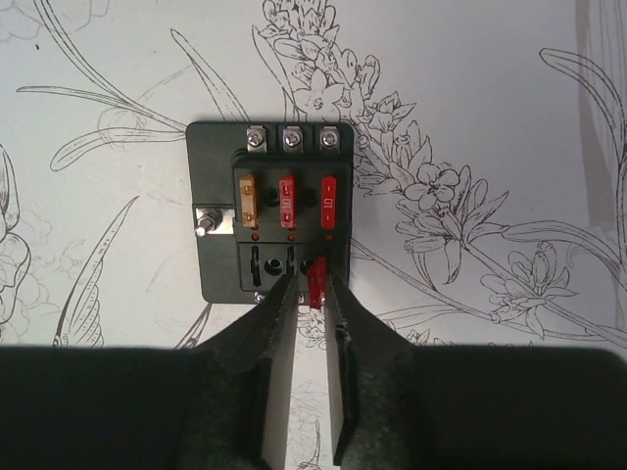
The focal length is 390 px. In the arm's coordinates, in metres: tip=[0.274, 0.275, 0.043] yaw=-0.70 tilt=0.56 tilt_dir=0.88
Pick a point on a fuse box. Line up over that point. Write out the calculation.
Fuse box: at (272, 181)
Where the gripper would land: (304, 266)
Error right in the image ≈ -0.012 m
Error up in the image ≈ 0.036 m
Image right, in the arm's axes = (cos(yaw), sin(yaw)) = (cos(-0.70), sin(-0.70)) = (0.765, -0.644)
Image up, in the arm's axes = (-sin(yaw), cos(yaw)) = (0.644, 0.765)
Move = error right × image right + error up × image up = -0.012 × (0.765, -0.644) + 0.036 × (0.644, 0.765) = (0.014, 0.035) m
Target = tip + move = (0.274, 0.275) + (0.014, 0.035) = (0.288, 0.310) m
Distance to move = √(0.014² + 0.035²) = 0.038 m
Lined up already (within 0.02 m)? 0.038 ≥ 0.02, so no
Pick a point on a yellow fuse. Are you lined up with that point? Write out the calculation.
Yellow fuse: at (247, 183)
Where the gripper would land: (304, 266)
Error right in the image ≈ -0.021 m
Error up in the image ≈ 0.036 m
Image right, in the arm's axes = (cos(yaw), sin(yaw)) = (cos(-0.70), sin(-0.70)) = (0.765, -0.644)
Image up, in the arm's axes = (-sin(yaw), cos(yaw)) = (0.644, 0.765)
Move = error right × image right + error up × image up = -0.021 × (0.765, -0.644) + 0.036 × (0.644, 0.765) = (0.007, 0.041) m
Target = tip + move = (0.274, 0.275) + (0.007, 0.041) = (0.281, 0.316) m
Distance to move = √(0.007² + 0.041²) = 0.042 m
Lined up (within 0.02 m)? 0.042 ≥ 0.02, so no
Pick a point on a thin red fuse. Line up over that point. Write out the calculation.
Thin red fuse: at (329, 185)
Where the gripper would land: (304, 266)
Error right in the image ≈ 0.011 m
Error up in the image ≈ 0.035 m
Image right, in the arm's axes = (cos(yaw), sin(yaw)) = (cos(-0.70), sin(-0.70)) = (0.765, -0.644)
Image up, in the arm's axes = (-sin(yaw), cos(yaw)) = (0.644, 0.765)
Move = error right × image right + error up × image up = 0.011 × (0.765, -0.644) + 0.035 × (0.644, 0.765) = (0.031, 0.020) m
Target = tip + move = (0.274, 0.275) + (0.031, 0.020) = (0.305, 0.295) m
Distance to move = √(0.031² + 0.020²) = 0.037 m
Lined up already (within 0.02 m)? 0.037 ≥ 0.02, so no
